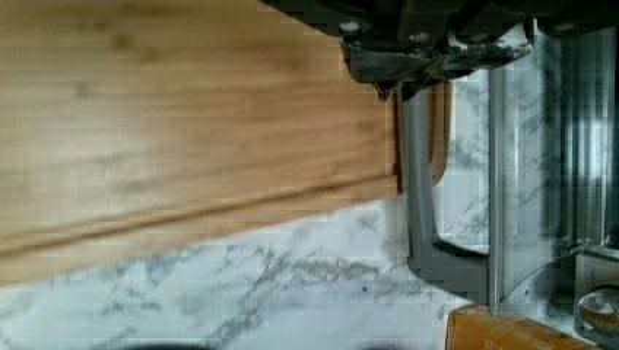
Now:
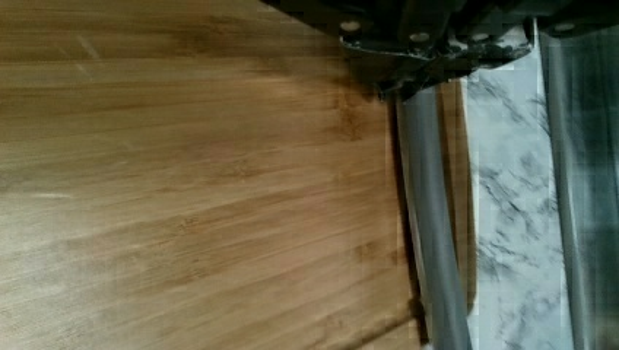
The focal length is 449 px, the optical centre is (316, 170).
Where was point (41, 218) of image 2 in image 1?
[186, 74]
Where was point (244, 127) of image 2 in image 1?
[294, 36]
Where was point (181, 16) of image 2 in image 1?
out of view
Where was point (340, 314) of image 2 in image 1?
[345, 161]
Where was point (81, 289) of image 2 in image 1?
[203, 115]
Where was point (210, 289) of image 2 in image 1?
[269, 129]
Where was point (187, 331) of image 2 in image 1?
[255, 150]
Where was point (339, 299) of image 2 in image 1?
[345, 152]
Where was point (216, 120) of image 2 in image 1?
[278, 30]
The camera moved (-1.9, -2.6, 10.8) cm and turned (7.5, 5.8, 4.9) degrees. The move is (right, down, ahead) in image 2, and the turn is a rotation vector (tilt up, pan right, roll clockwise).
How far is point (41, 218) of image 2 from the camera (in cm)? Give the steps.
Same point in image 1: (186, 74)
Lens distortion: small
Without the rotation = (186, 74) rotated by (-7.5, -5.8, -4.9) degrees = (132, 145)
Shift in x = 132 − 41 = 91 px
Pixels from centre = 132 − 316 = -184 px
Depth = (focal length × move right − pixels from centre × move ahead) ÷ shift = (449 × (-1.9) − (-184) × 10.8) ÷ 91 = (-853.1 − (-1987.2)) ÷ 91 = 1134.1 ÷ 91 = 12.5 cm
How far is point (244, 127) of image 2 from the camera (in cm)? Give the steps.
Same point in image 1: (294, 36)
Lens distortion: small
Without the rotation = (294, 36) rotated by (-7.5, -5.8, -4.9) degrees = (241, 101)
Shift in y = 101 − 127 = -26 px
Pixels from centre = 101 − 170 = -69 px
Depth = (focal length × move down − pixels from centre × move ahead) ÷ shift = (449 × (-2.6) − (-69) × 10.8) ÷ (-26) = (-1167.4 − (-745.2)) ÷ (-26) = -422.2 ÷ (-26) = 16.2 cm
